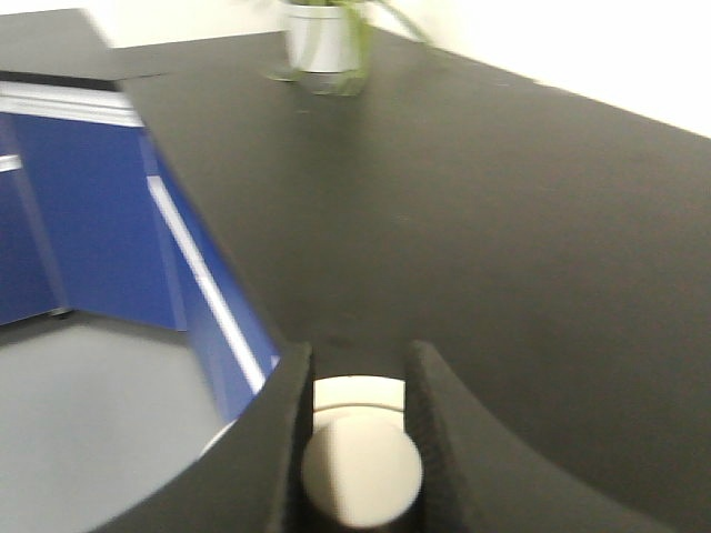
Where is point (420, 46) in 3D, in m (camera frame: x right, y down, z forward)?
(0.162, -0.505, 1.378)

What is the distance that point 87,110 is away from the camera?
1.222m

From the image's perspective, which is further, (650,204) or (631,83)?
(631,83)

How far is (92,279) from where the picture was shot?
4.941ft

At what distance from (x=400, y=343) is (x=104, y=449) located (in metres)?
1.083

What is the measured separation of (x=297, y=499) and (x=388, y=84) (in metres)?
1.075

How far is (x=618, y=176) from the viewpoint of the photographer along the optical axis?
0.726 m

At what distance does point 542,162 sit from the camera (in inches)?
30.14

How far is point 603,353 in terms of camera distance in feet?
1.455

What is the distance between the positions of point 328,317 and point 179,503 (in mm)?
418

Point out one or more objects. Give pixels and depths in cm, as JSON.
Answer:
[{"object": "plant pot", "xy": [323, 38], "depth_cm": 109.7}]

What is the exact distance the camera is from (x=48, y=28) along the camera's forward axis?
5.168 feet

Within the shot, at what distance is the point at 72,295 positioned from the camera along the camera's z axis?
155.3 centimetres

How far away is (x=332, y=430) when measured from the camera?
0.334ft

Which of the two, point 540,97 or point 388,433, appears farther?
point 540,97

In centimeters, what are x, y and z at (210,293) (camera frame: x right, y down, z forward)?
(-22.9, 7.2, 86.8)

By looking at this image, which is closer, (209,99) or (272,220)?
(272,220)

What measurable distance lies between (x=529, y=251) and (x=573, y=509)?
532 millimetres
